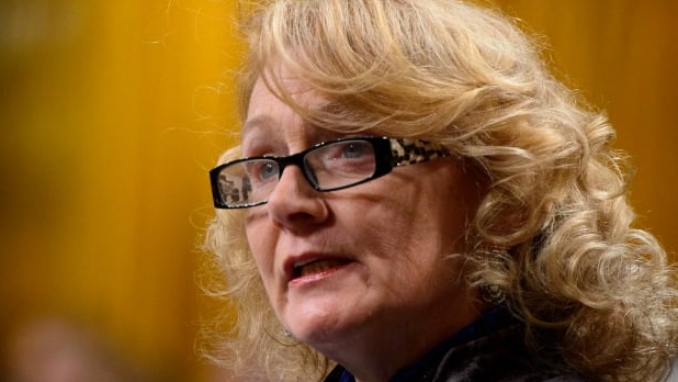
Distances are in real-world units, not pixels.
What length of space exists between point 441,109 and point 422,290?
221 millimetres

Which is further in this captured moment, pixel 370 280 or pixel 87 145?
pixel 87 145

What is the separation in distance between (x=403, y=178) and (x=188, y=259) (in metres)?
3.81

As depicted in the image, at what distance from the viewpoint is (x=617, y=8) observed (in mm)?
5818

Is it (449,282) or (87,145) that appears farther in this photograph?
(87,145)

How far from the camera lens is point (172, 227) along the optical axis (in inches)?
253

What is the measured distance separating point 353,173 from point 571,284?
0.31 meters

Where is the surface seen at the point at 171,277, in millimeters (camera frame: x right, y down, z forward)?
(-487, 251, 6377)

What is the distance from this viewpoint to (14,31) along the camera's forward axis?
685cm

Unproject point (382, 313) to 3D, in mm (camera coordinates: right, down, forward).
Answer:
(51, 144, 2575)

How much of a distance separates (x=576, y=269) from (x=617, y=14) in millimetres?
3203

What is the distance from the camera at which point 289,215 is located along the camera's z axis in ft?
8.62

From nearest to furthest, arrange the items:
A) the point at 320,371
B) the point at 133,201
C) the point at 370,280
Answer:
the point at 370,280, the point at 320,371, the point at 133,201

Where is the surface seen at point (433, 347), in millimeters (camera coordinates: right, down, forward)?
(116, 192, 2683)

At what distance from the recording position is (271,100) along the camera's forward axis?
279cm

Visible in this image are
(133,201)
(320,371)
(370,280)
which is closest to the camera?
(370,280)

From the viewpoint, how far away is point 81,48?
6784 mm

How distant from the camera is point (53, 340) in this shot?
6286 millimetres

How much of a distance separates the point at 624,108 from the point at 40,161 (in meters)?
1.98

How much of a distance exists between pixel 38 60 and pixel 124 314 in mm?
912

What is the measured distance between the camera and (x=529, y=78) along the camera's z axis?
9.38 feet

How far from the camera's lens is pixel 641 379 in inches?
110

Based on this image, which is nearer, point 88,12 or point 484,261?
point 484,261
